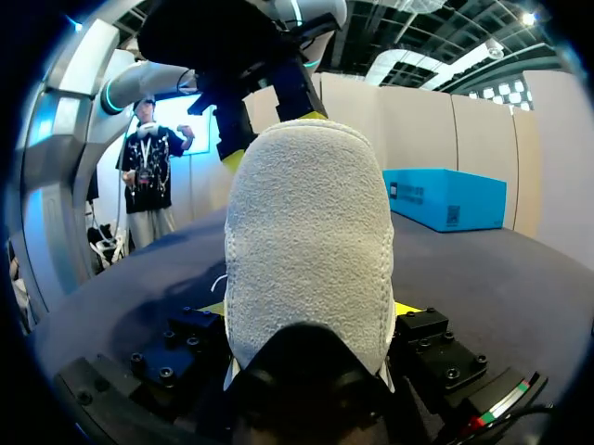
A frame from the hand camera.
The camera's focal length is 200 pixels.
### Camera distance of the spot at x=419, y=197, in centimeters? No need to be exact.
44 cm

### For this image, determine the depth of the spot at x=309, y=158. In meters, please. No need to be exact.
0.07 m

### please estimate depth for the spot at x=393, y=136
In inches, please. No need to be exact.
62 in

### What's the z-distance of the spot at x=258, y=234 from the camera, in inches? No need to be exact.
3 in

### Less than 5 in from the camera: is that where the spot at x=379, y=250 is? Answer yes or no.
yes

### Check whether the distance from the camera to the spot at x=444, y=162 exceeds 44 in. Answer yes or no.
yes

